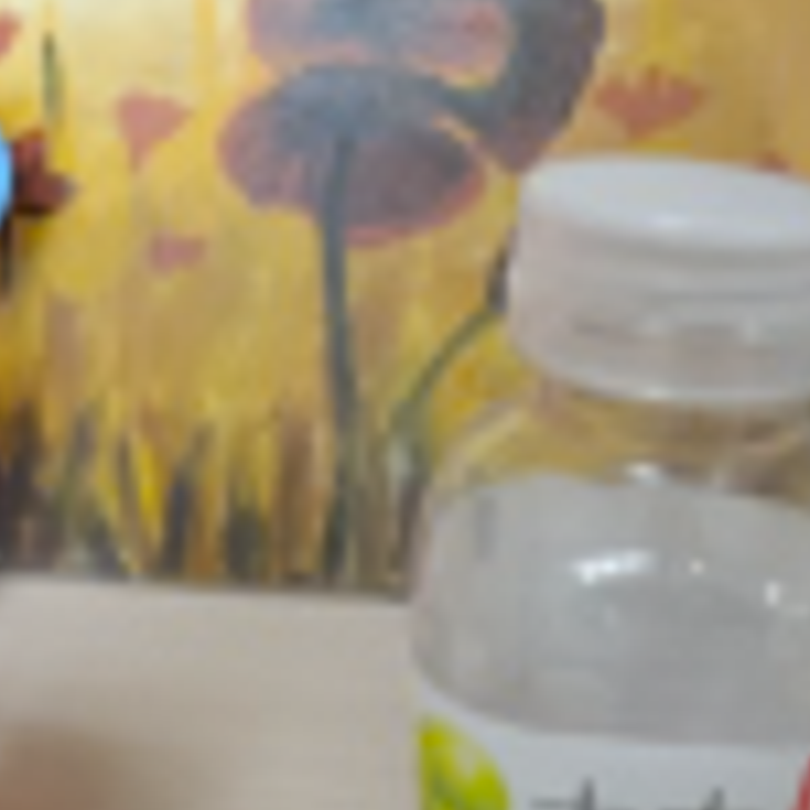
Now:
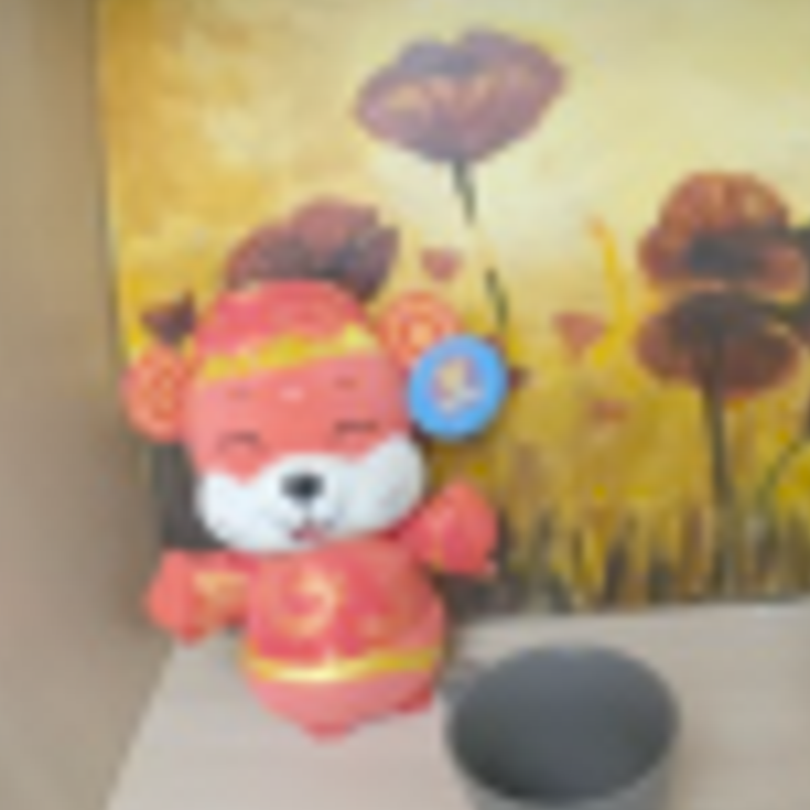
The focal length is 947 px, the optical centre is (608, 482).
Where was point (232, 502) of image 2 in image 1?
out of view
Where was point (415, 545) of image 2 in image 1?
out of view
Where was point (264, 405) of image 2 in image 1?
out of view
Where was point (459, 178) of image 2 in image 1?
out of view
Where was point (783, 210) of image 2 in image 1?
out of view
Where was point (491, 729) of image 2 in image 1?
out of view
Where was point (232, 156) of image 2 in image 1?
out of view
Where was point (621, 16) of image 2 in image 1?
out of view
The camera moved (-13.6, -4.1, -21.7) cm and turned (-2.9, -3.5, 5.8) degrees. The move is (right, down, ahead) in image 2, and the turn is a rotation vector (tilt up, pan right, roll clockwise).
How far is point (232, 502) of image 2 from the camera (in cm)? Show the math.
Match in image 1: out of view, so can't triangulate
Depth: about 40.8 cm
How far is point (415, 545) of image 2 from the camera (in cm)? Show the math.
Match in image 1: out of view, so can't triangulate
Depth: about 46.6 cm
